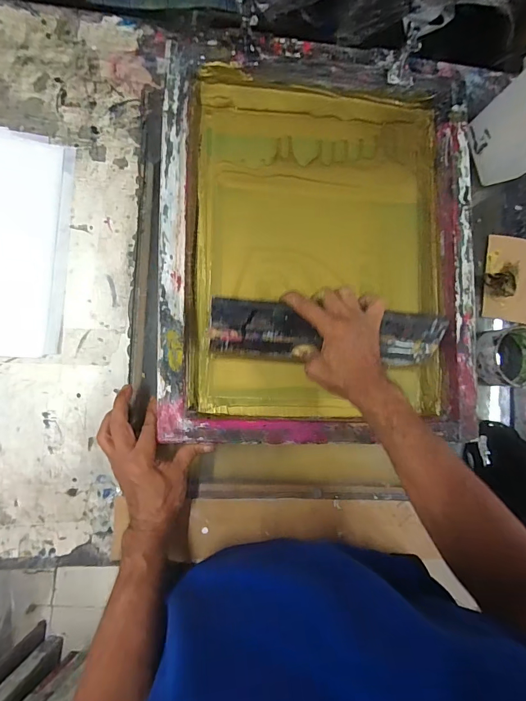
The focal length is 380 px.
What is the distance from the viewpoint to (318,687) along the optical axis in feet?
0.647

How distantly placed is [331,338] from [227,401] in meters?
0.161

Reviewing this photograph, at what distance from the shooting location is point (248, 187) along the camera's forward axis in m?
0.511

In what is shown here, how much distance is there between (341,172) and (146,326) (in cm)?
33.8

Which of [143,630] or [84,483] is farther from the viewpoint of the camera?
[84,483]

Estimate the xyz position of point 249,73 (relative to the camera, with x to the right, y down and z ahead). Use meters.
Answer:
(-0.017, -0.360, 0.493)

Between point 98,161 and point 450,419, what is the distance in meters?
0.569

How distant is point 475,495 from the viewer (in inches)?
13.80

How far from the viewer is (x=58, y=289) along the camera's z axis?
479mm

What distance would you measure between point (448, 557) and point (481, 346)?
0.285 meters

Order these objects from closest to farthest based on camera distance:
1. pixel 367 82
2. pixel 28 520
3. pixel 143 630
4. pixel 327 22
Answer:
pixel 143 630, pixel 28 520, pixel 367 82, pixel 327 22

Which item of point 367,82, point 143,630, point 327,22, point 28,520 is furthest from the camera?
point 327,22

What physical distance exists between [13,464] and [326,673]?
42.3cm

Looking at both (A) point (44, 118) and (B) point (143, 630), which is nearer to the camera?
(B) point (143, 630)

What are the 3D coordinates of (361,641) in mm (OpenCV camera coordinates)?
(57, 169, 221)

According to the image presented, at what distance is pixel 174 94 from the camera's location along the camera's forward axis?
46.7 cm

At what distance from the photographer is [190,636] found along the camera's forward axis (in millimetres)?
280

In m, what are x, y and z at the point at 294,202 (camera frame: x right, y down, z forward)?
(0.042, -0.201, 0.514)

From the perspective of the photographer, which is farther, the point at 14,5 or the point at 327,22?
the point at 327,22

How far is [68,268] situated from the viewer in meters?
0.483

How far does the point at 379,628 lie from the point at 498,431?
14.92 inches

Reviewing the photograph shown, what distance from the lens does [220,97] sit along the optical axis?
0.508 m

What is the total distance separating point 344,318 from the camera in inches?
16.42
